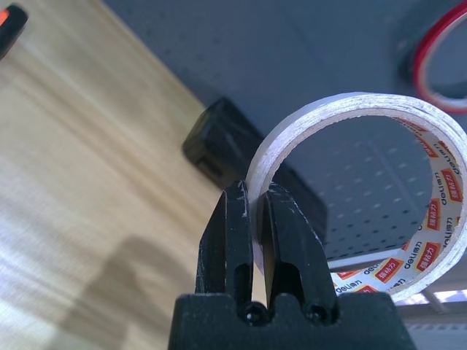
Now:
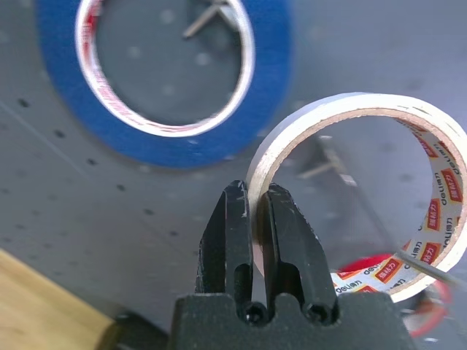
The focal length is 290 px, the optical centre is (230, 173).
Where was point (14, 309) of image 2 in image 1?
[140, 66]
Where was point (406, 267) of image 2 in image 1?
moved
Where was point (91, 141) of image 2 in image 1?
out of view
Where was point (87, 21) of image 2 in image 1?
out of view
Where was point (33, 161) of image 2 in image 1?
out of view
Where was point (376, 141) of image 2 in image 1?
out of view
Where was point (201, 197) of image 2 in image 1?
out of view
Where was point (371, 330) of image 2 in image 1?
on the gripper
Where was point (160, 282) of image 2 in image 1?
[258, 52]
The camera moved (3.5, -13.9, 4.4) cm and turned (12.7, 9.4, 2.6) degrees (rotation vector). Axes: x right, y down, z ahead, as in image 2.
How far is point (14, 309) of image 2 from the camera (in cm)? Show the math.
Match in image 1: (140, 66)
Lens distortion: small
Corrected for the turn = (140, 66) rotated by (-12.7, -9.4, -2.6) degrees = (88, 135)
Parallax in y = 135 - 309 = -174 px
Pixels from centre = 135 - 173 = -38 px
Depth = (focal length * move down - pixels from centre * move ahead) / parallax = (290 * (-13.9) - (-38) * 4.4) / (-174) = (-4031 - (-167.2)) / (-174) = -3863.8 / (-174) = 22.2 cm
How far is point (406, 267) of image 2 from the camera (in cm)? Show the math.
Match in image 1: it moved, so can't triangulate
Estimated depth ≈ 13.9 cm
